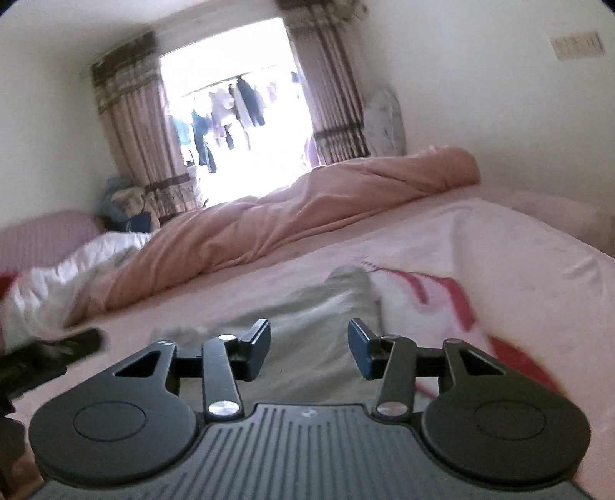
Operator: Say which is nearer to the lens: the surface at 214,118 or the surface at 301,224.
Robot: The surface at 301,224.
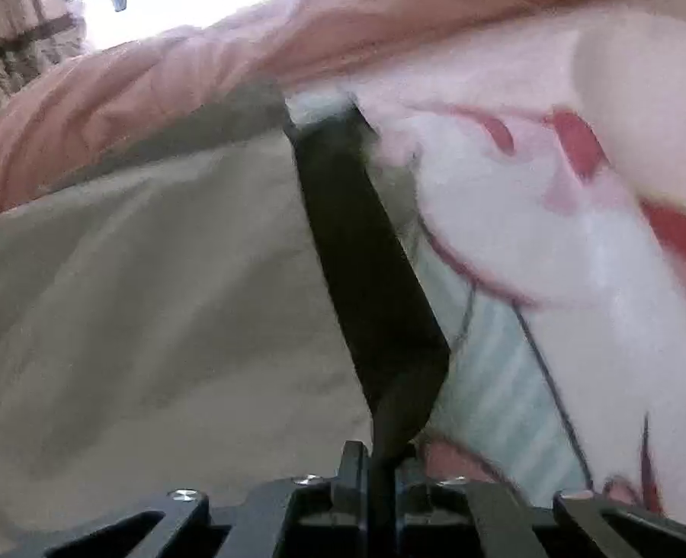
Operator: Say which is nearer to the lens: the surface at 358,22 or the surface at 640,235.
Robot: The surface at 640,235.
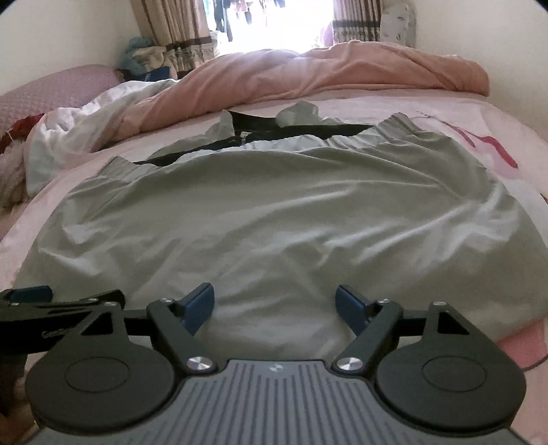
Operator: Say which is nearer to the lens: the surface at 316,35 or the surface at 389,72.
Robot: The surface at 389,72.
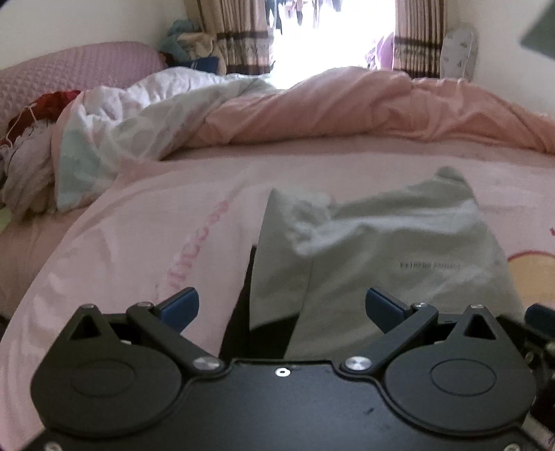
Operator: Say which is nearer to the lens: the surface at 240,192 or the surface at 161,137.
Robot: The surface at 240,192.
